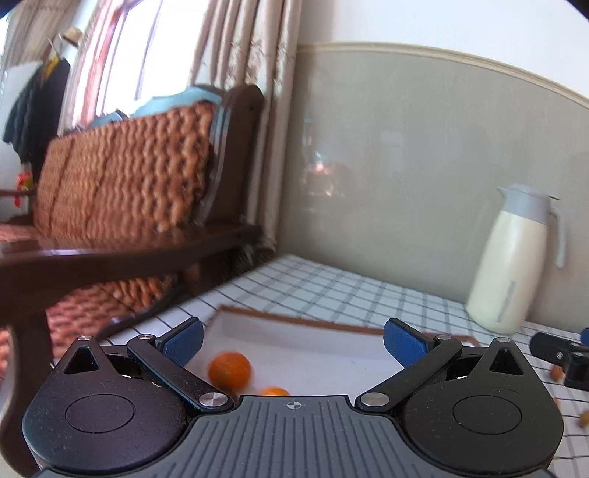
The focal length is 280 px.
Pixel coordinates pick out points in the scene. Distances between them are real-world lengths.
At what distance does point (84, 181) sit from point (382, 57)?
41.95 inches

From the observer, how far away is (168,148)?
590mm

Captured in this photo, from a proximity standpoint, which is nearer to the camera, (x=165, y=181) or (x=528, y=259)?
(x=528, y=259)

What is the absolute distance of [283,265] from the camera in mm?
605

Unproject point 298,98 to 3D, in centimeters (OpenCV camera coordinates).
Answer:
(1.0, -40.2, 62.9)

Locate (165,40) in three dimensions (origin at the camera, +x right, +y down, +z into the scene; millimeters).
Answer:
(-647, -1070, 946)

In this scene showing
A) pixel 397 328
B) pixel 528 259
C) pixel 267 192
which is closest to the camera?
pixel 397 328

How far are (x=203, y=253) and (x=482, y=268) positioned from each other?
52.6 cm

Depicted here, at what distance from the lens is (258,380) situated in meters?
0.263

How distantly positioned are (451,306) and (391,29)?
683mm

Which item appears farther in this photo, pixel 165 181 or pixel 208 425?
pixel 165 181

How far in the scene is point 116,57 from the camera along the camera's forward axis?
1186 mm

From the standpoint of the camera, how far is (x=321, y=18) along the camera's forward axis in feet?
1.840

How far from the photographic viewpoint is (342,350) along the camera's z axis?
31.3 centimetres

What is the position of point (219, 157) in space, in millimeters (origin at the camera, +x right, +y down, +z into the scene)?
(-162, -210, 552)

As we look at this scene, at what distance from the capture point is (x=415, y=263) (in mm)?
590

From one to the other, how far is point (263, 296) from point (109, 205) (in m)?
0.588

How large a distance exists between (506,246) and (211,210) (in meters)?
0.584

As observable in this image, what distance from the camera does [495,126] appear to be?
0.439 metres

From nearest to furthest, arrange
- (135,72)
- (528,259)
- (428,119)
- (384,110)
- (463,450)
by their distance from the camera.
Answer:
(463,450)
(528,259)
(428,119)
(384,110)
(135,72)

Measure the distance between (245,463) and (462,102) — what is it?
68.3 cm

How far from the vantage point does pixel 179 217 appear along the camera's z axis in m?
0.552
